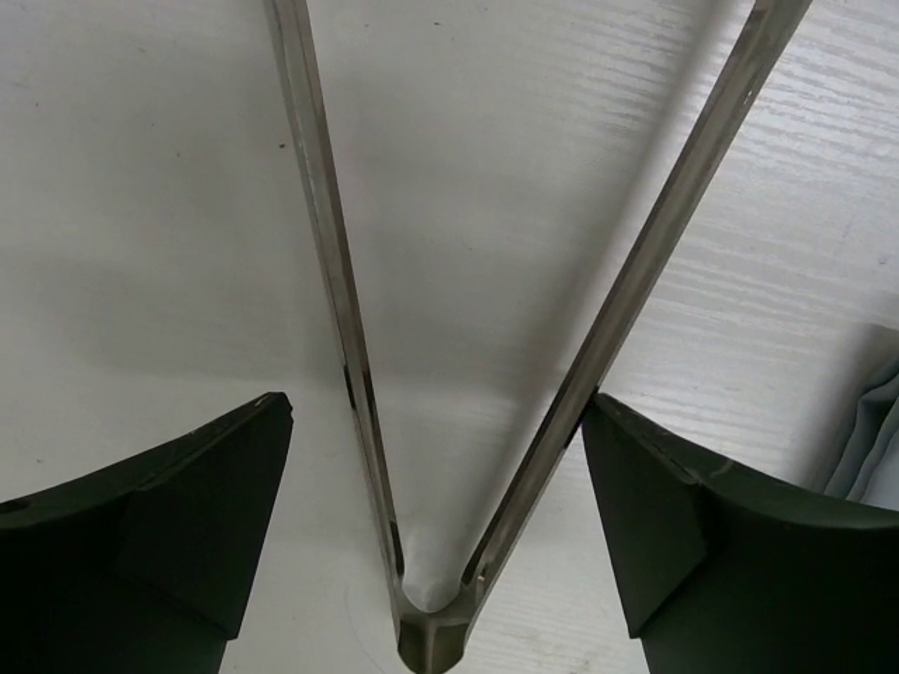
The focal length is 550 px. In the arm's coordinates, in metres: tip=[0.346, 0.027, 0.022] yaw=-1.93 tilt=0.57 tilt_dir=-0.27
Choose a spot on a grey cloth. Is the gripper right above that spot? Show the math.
Grey cloth: pixel (865, 473)
Where the gripper would land: (435, 390)
Error right in the picture ≈ 0.116 m
Error up in the picture ≈ -0.016 m
Picture right, in the arm's axes = (cos(yaw), sin(yaw)) = (cos(-1.93), sin(-1.93)) = (-0.352, -0.936)
Picture up, in the arm's axes = (-sin(yaw), cos(yaw)) = (0.936, -0.352)
Move = error right × picture right + error up × picture up = 0.116 × (-0.352, -0.936) + (-0.016) × (0.936, -0.352) = (-0.056, -0.103) m
Target = tip + move = (0.346, 0.027) + (-0.056, -0.103) = (0.290, -0.076) m
Distance to move = √((-0.056)² + (-0.103)²) = 0.117 m
Lined up (within 0.02 m)? 0.117 ≥ 0.02, so no
